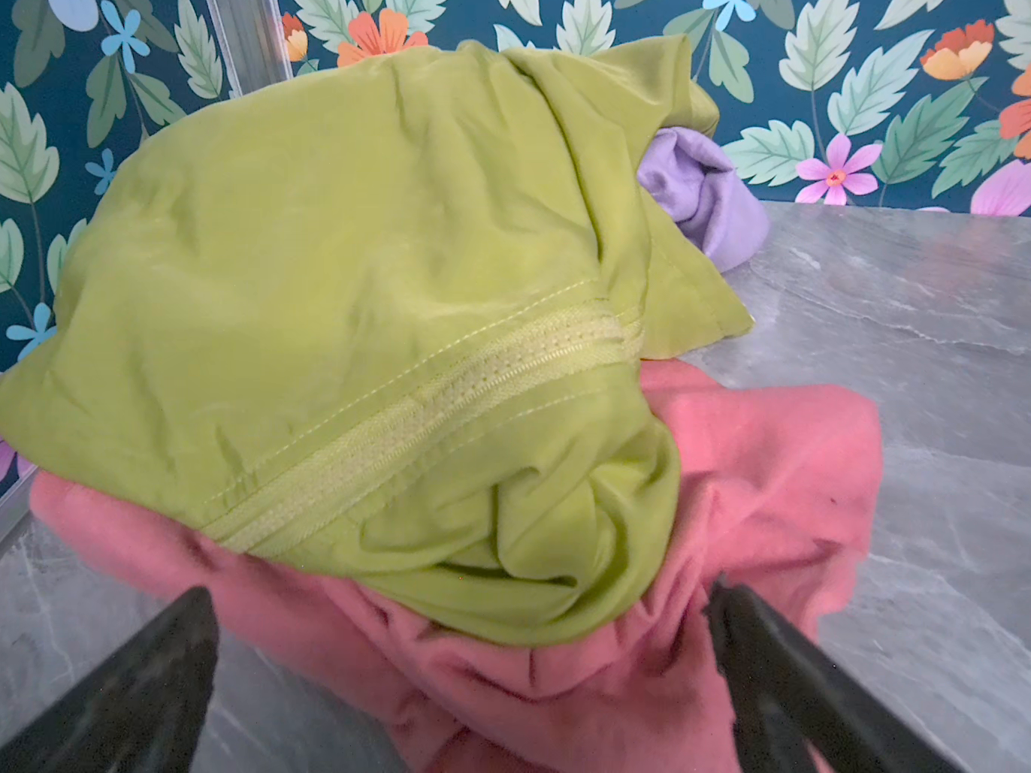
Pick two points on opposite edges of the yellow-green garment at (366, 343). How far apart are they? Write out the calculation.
True size: about 21.6 cm
Edges: (284, 563), (478, 45)
Apparent size = sqrt((478 - 284)^2 + (563 - 45)^2) = 553 px
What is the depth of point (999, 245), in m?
0.34
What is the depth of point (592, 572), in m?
0.14
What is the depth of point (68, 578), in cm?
19.2
